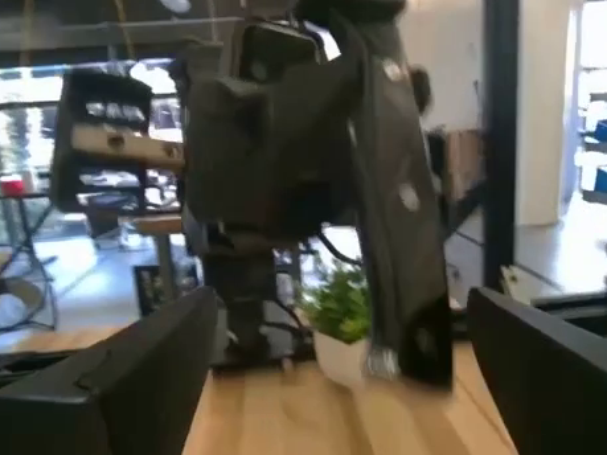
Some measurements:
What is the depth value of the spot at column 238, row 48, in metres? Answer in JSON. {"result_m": 0.214}
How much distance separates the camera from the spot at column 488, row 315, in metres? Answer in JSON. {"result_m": 0.095}
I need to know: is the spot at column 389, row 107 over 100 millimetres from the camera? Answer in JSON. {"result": true}
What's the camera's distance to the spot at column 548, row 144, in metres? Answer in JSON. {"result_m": 3.826}
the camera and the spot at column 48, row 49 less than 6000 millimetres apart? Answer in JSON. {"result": true}
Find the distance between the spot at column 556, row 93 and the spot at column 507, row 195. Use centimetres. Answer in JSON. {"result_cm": 387.3}
